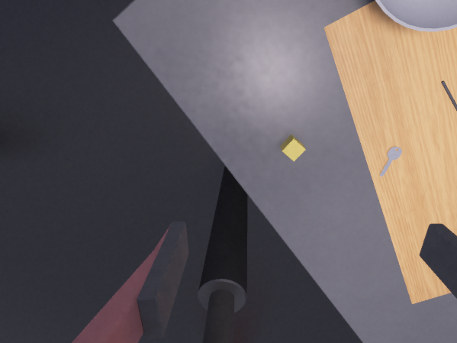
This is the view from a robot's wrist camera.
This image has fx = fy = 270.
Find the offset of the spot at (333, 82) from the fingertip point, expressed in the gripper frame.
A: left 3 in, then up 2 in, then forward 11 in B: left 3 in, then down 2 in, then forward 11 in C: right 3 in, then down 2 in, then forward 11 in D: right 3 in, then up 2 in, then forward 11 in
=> D
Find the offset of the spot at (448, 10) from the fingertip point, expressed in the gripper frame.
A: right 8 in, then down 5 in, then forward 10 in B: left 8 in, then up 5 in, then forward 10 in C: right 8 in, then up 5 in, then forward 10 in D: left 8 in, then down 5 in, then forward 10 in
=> C
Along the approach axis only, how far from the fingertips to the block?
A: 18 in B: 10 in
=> B
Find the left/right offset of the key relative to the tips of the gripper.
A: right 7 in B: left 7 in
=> A
